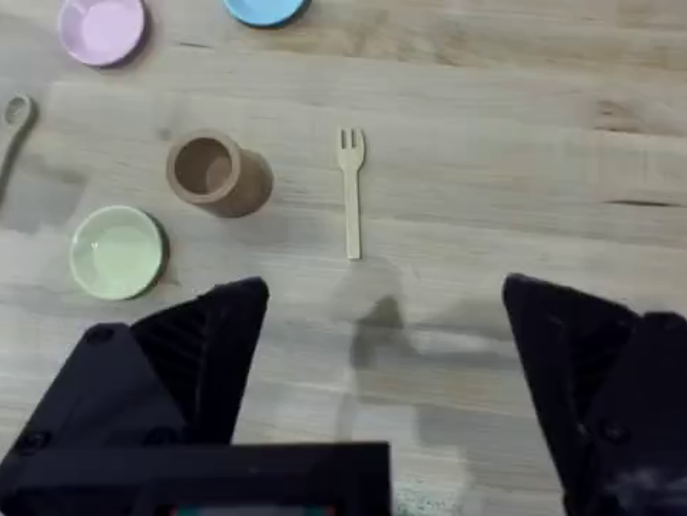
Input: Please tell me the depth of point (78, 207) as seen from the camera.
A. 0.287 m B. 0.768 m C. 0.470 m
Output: C.
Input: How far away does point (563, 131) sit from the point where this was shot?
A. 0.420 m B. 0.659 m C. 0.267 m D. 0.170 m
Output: A.
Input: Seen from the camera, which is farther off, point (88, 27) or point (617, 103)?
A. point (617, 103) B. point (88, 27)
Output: B.
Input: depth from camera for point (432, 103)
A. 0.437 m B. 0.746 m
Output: A.
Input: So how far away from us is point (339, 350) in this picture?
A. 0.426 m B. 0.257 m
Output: A.
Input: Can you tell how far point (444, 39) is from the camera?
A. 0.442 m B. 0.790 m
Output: A.
